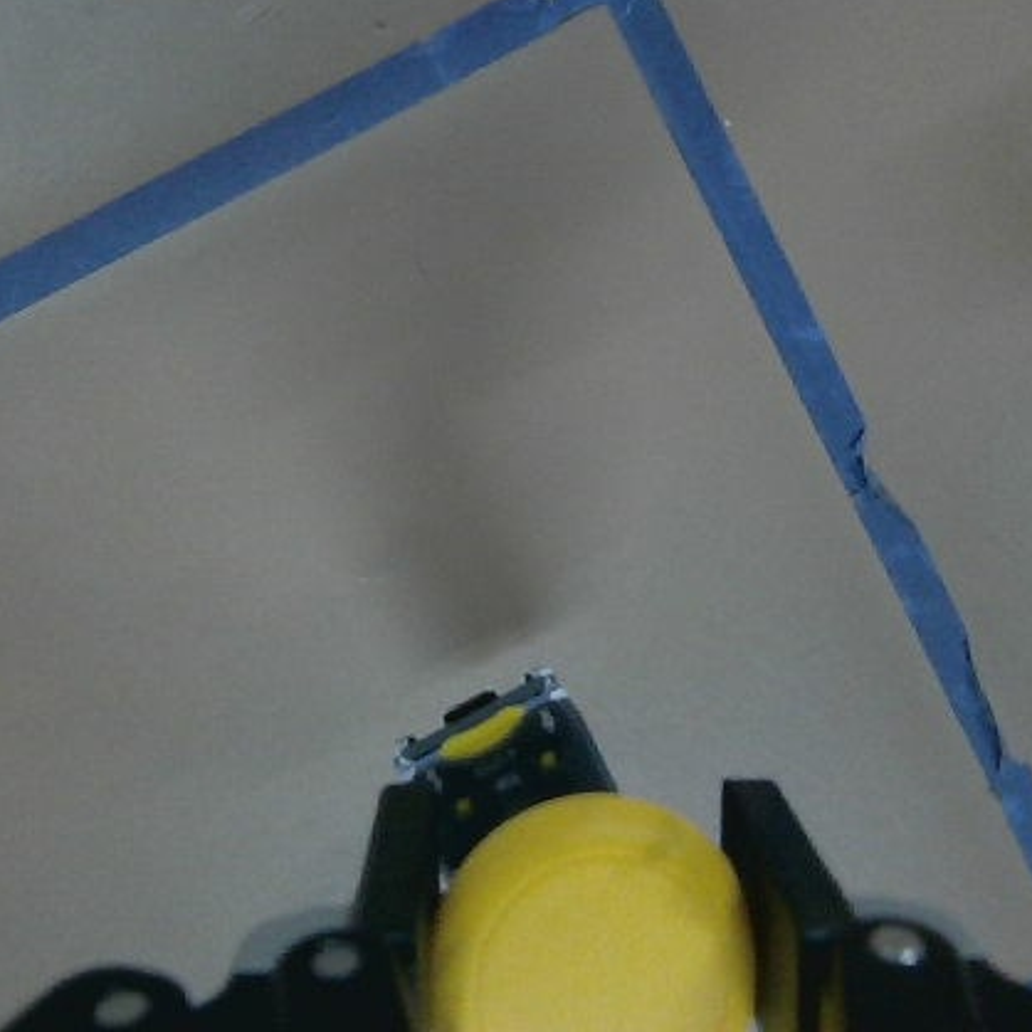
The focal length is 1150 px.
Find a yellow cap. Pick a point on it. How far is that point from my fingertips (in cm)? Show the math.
Where the fingertips would meet: pixel (578, 856), depth ≈ 16.0 cm
Yellow cap: pixel (596, 914), depth ≈ 12.8 cm
Forward = object depth − fingertip depth = 12.8 − 16.0 = -3.2 cm
Right of the fingertips ≈ -0.1 cm
Down from the fingertips ≈ -0.5 cm
Straight-line distance = √(forward² + right² + down²) = √((-3.2)² + (-0.1)² + (-0.5)²) = 3.2 cm
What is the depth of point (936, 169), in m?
0.230
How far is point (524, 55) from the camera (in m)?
0.220
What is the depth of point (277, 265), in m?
0.222
